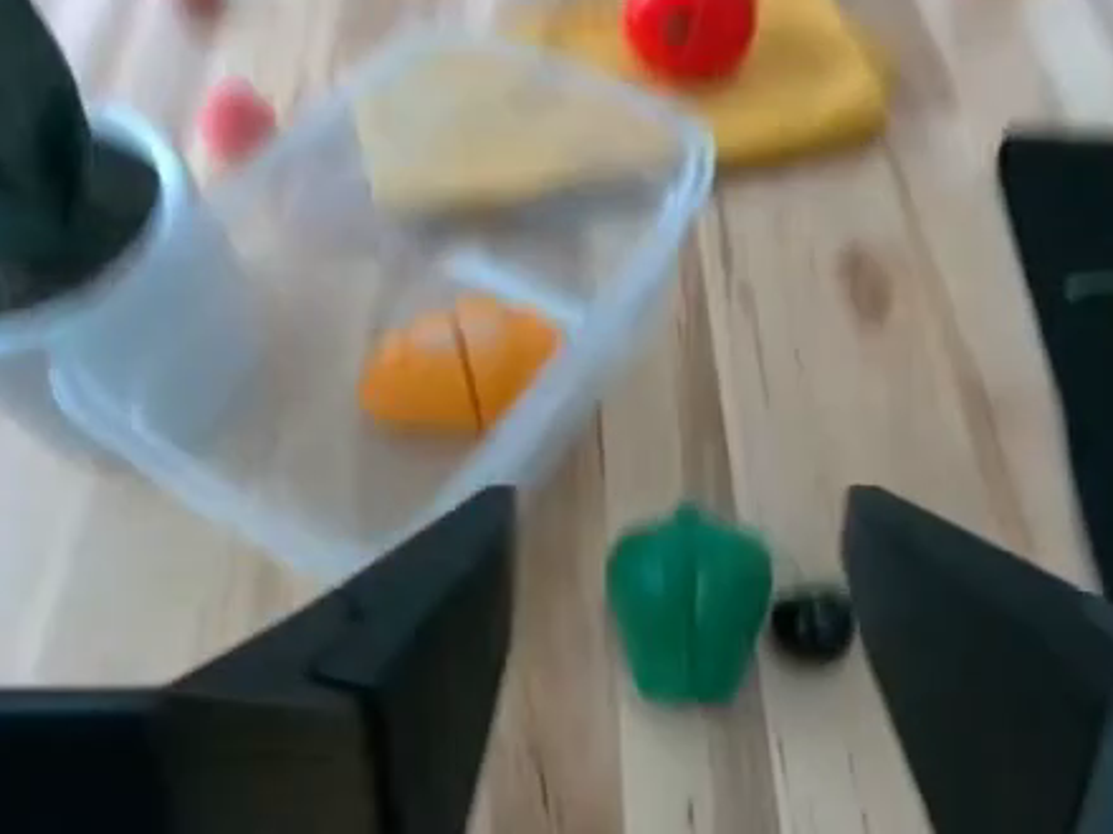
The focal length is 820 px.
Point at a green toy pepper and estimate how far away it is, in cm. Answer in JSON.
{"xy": [686, 567], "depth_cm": 23.3}
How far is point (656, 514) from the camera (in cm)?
28.3
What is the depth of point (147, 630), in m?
0.261
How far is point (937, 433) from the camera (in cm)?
30.0
